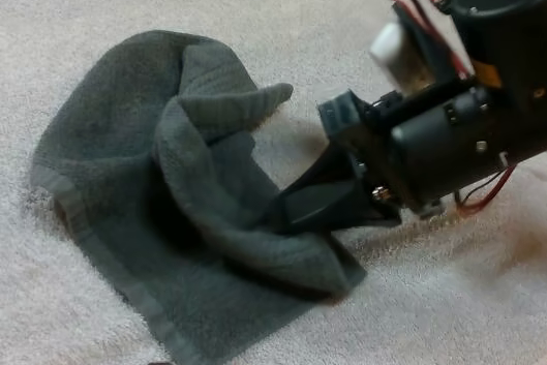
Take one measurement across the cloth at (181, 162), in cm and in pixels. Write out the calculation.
Physical size ~ 21.5 cm
Edges: (103, 56), (295, 316)
Size in the image = sqrt((295 - 103)**2 + (316 - 56)**2) = 323 px
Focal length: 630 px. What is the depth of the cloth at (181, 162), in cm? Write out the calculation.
Distance from the camera = focal length * physical size / size in the image = 630 * 21.5 / 323 = 41.9 cm
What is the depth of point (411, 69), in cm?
38.0
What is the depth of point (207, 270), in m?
0.396
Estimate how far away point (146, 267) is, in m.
0.383
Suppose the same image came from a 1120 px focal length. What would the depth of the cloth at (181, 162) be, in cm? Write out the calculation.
Distance from the camera = focal length * physical size / size in the image = 1120 * 21.5 / 323 = 74.6 cm
